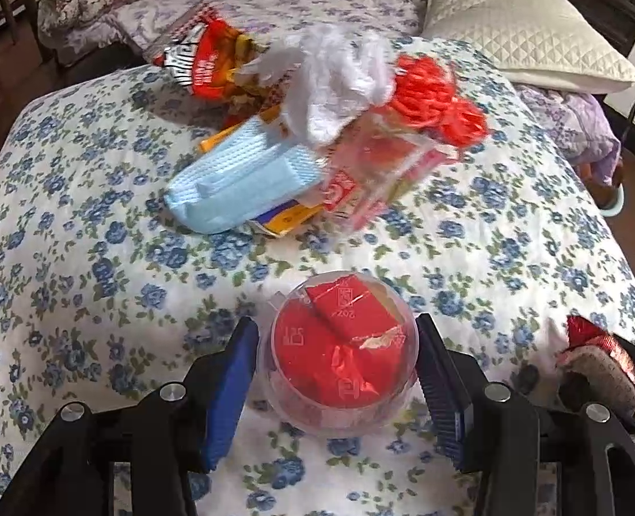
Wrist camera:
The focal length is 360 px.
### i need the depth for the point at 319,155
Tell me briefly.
Approximately 152 mm.

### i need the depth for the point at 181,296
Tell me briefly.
Approximately 167 mm.

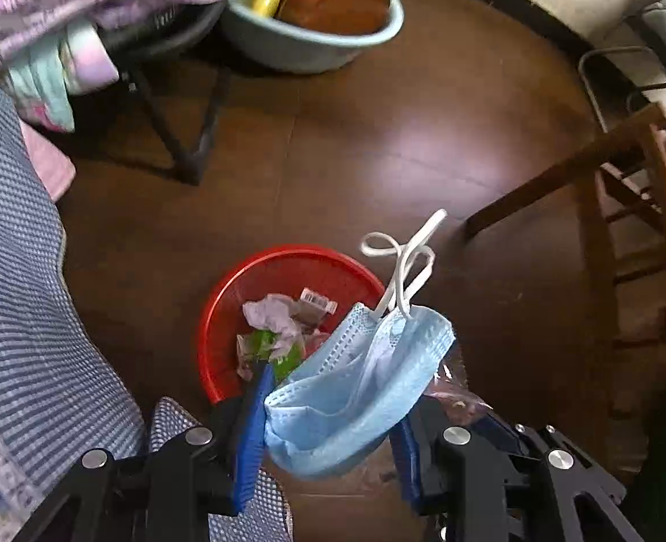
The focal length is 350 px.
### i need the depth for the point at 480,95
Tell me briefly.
Approximately 768 mm.

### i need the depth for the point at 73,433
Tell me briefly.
Approximately 168 mm.

